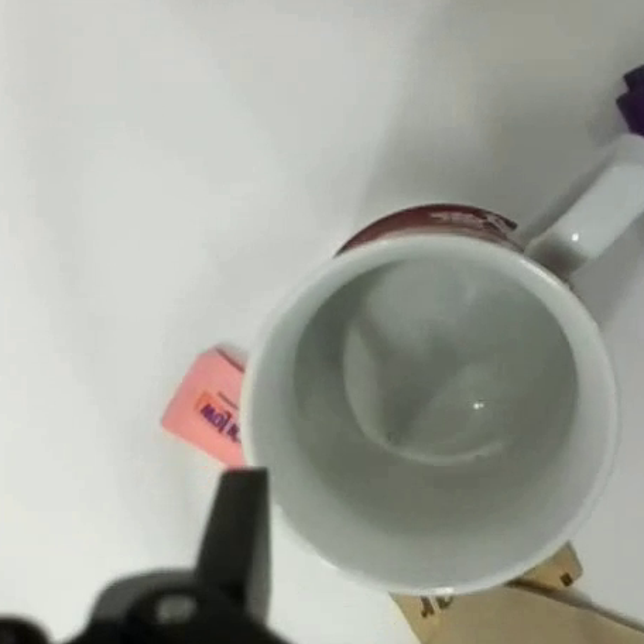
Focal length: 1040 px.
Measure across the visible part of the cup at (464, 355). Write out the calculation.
True size ≈ 8.4 cm
Edge pixels: (268, 322), (615, 381)
Size in the image = sqrt((615 - 268)^2 + (381 - 322)^2) = 352 px
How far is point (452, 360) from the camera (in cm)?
34.2
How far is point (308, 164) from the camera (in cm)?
33.4
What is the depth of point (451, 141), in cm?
32.6
